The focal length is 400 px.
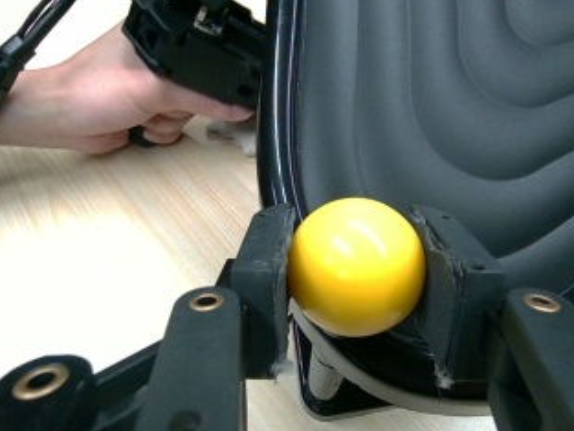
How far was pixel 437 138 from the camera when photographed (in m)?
0.156

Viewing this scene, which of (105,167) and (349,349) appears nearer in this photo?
(349,349)

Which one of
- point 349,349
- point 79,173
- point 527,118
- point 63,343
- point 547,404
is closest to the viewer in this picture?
point 547,404

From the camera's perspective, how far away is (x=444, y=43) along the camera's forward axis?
0.513 feet

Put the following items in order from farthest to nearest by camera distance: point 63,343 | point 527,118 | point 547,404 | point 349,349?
point 63,343
point 527,118
point 349,349
point 547,404

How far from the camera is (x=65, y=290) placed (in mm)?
236

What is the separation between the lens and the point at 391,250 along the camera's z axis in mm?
87

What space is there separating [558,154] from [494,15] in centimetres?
6.3

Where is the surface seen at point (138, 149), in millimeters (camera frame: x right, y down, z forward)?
(-108, -48, 300)

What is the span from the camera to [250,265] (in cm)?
7.6

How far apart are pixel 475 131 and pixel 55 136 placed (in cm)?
24.5

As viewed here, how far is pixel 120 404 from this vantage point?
0.214 feet

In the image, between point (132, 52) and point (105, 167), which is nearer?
point (132, 52)

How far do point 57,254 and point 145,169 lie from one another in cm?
7.8

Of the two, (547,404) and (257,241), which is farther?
(257,241)

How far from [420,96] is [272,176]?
0.237 feet

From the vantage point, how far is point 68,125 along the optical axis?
0.819ft

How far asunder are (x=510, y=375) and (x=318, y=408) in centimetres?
13.8

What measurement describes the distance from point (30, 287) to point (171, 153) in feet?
0.401

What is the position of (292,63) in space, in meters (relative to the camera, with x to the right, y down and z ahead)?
(0.002, -0.057, 0.150)

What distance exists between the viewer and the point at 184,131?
1.021 feet

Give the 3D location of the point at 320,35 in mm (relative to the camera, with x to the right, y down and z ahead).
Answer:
(13, -70, 154)

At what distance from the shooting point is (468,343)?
7.5 cm
